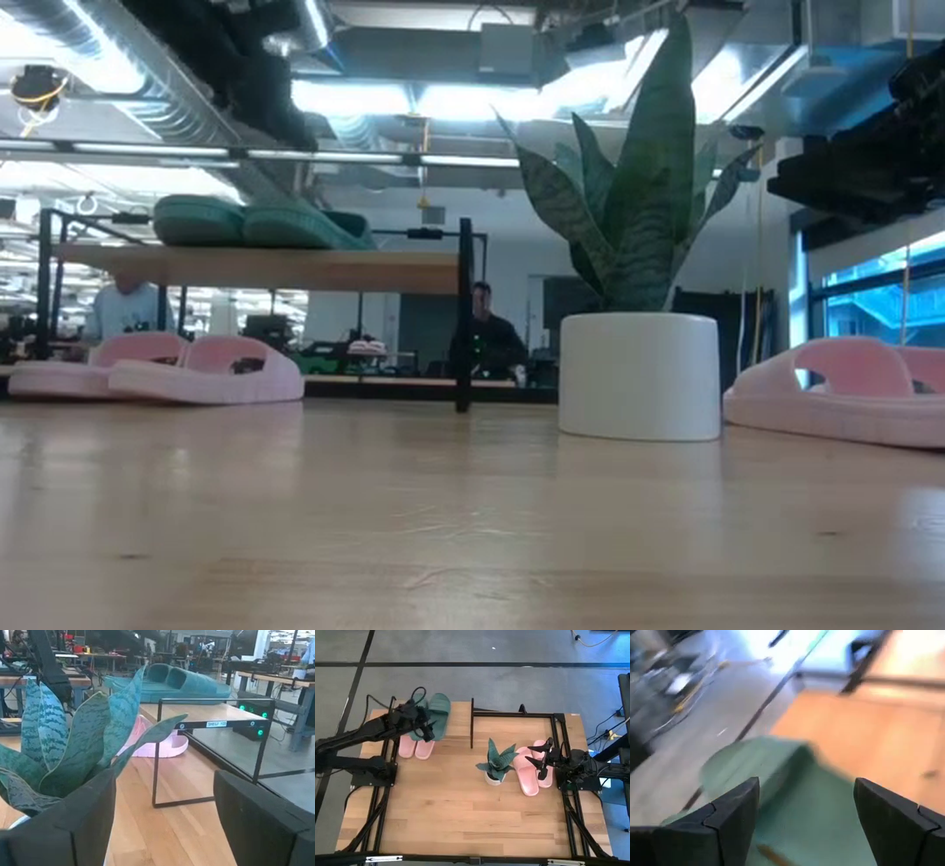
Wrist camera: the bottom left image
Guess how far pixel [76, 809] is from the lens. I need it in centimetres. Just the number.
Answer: 6.9
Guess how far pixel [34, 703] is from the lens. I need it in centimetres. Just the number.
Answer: 22.9
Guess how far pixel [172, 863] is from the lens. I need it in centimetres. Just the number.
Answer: 31.2
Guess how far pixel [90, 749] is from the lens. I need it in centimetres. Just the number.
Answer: 17.4
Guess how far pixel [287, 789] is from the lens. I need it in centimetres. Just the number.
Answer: 238.1
